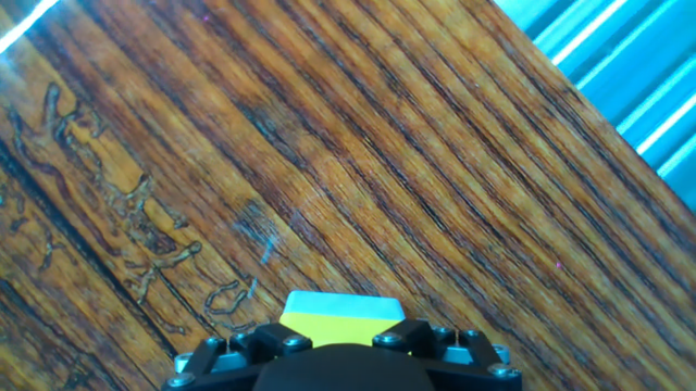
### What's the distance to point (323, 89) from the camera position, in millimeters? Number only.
305

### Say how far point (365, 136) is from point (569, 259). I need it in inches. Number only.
6.0

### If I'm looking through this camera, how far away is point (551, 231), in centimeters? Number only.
31.3

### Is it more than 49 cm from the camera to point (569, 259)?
No

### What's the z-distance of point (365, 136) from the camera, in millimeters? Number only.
307

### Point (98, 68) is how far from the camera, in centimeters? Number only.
30.0

